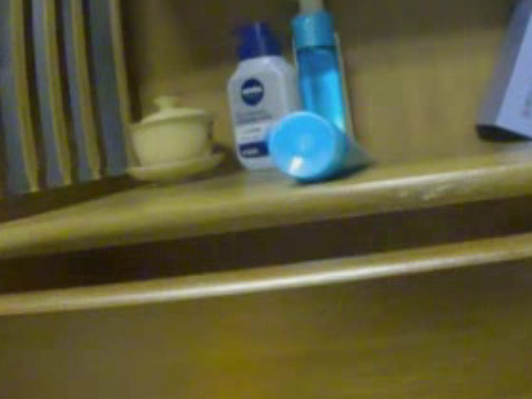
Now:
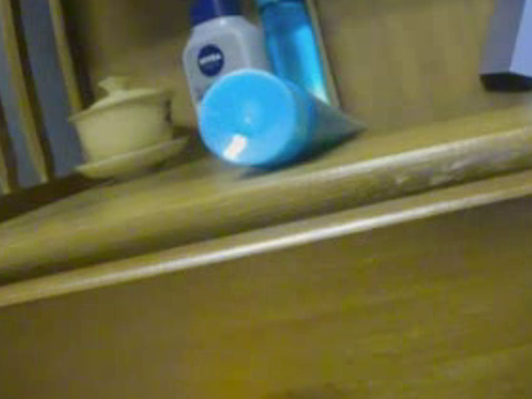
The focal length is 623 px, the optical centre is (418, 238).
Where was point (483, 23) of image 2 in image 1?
[482, 78]
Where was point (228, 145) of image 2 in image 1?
[286, 164]
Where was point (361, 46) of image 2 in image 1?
[378, 90]
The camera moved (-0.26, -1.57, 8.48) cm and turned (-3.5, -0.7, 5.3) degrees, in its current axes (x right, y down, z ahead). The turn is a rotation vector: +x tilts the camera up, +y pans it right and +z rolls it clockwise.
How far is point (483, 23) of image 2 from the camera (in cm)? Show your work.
Same point in image 1: (482, 78)
Lens distortion: too large to triangulate
Depth by eye ≈ 46.9 cm
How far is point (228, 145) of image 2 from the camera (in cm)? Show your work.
Same point in image 1: (286, 164)
Lens distortion: too large to triangulate
Depth by eye ≈ 17.0 cm
